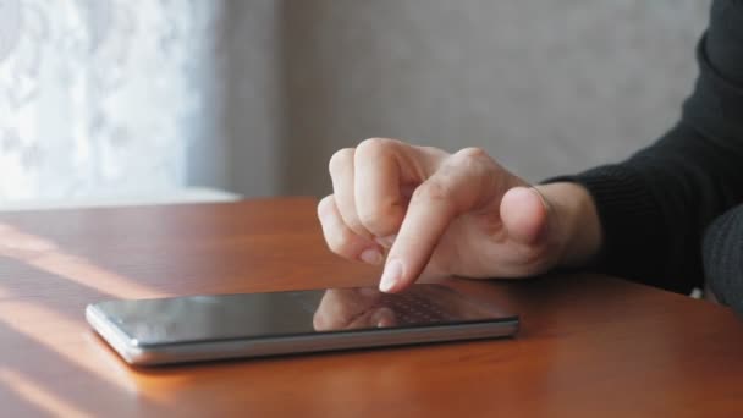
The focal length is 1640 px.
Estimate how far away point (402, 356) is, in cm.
55.3
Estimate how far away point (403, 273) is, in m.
0.617
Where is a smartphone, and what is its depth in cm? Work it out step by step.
Location: (291, 322)
Opposite edges: (97, 329), (515, 318)
Apparent size = √((515 − 97)² + (329 − 318)²) = 418 px
Real size ≈ 14.5 cm
Depth = focal length × real size ÷ apparent size = 1640 × 14.5 ÷ 418 = 56.9 cm
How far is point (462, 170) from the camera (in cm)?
66.8
